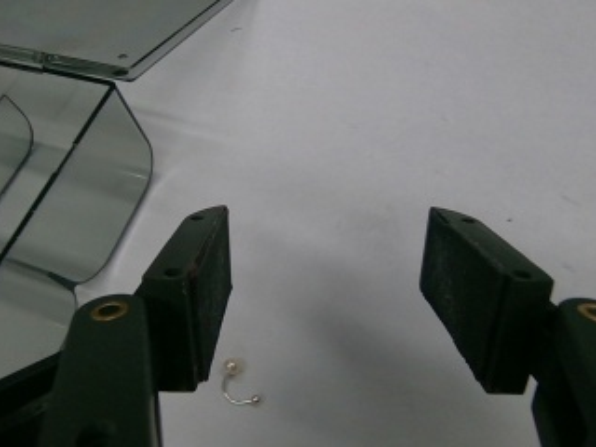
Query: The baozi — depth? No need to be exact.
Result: I can't spot any baozi.
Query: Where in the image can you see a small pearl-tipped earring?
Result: [239, 386]
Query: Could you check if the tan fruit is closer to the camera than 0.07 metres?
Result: I don't see the tan fruit anywhere in the frame.
